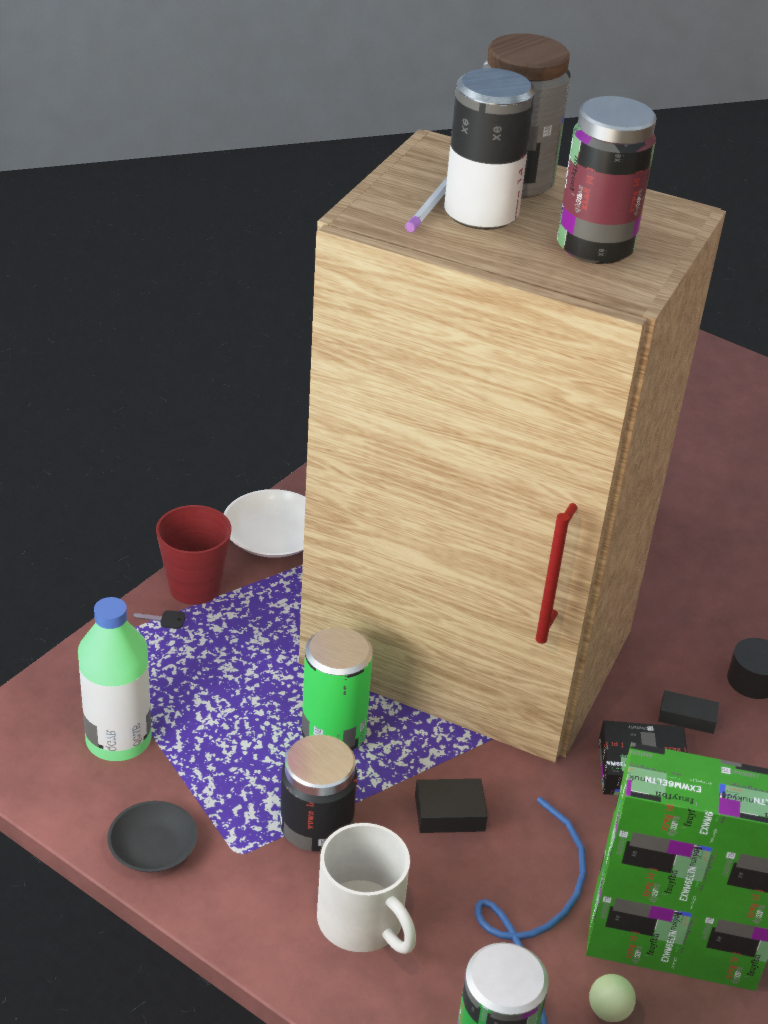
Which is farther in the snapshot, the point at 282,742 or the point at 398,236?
the point at 282,742

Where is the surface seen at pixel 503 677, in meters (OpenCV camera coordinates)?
(0.118, 0.164, 1.525)

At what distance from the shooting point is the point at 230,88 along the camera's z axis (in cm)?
398.5

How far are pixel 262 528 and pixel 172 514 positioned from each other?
0.480 ft

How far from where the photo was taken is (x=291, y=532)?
1.81m

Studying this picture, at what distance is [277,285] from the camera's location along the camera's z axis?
3575 mm

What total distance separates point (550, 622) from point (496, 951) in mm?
313

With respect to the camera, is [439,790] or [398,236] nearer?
[398,236]

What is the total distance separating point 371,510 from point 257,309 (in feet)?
6.83

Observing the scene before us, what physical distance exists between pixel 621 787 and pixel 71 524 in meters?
1.75

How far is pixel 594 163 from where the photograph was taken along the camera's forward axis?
1246 mm

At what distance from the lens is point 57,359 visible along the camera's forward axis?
3284mm

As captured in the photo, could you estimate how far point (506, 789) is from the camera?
1535 mm

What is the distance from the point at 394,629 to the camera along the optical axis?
1.55 metres

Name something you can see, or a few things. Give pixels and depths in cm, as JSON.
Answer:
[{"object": "box", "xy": [686, 869], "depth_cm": 129.1}]

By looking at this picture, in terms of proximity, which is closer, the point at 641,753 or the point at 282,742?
the point at 641,753

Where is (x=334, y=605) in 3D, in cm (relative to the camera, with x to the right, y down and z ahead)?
(-5.0, 9.5, 157.3)

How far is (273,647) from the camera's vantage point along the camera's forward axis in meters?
1.67
